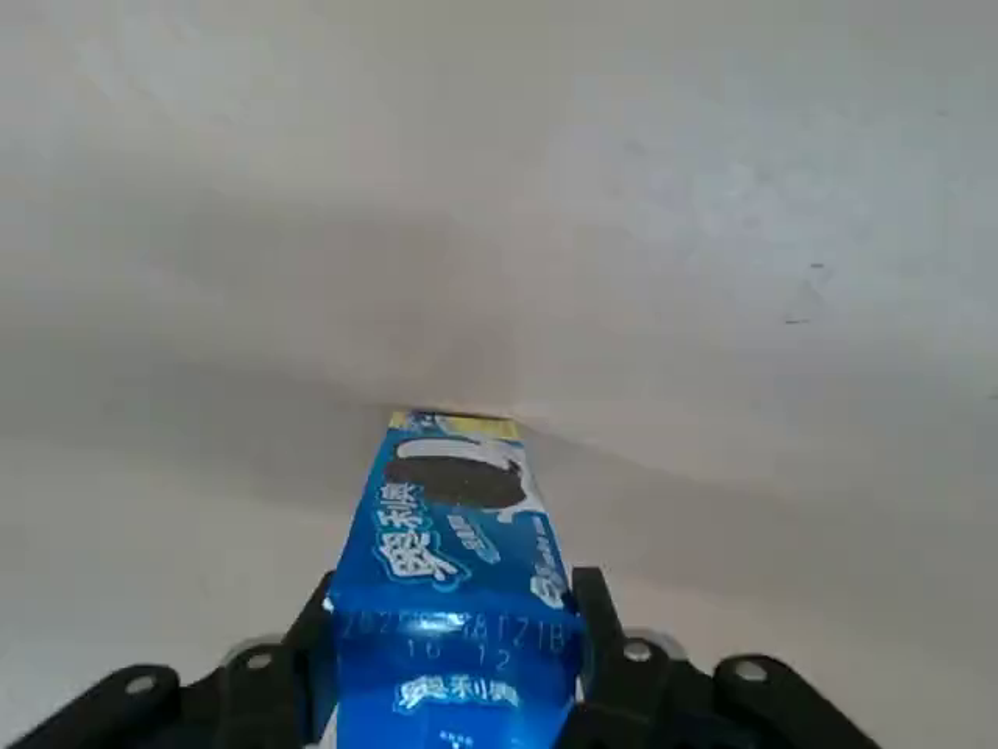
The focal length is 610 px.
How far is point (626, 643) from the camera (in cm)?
10.7
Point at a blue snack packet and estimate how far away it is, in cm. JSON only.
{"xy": [459, 624], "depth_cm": 12.7}
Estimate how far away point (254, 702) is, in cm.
9.1
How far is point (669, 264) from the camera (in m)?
0.28
